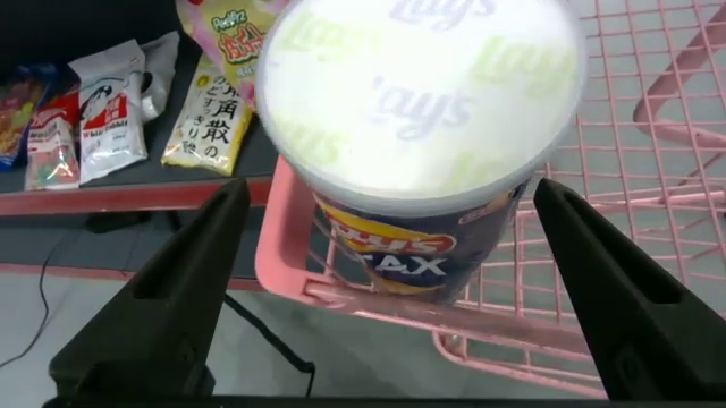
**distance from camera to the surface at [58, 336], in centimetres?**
112.0

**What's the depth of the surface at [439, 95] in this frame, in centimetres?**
6.9

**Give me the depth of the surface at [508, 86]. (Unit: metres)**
0.068

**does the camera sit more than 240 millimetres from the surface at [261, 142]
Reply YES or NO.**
YES.

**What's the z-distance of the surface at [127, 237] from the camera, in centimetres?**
108.8

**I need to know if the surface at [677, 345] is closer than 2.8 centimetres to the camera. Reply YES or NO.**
NO.

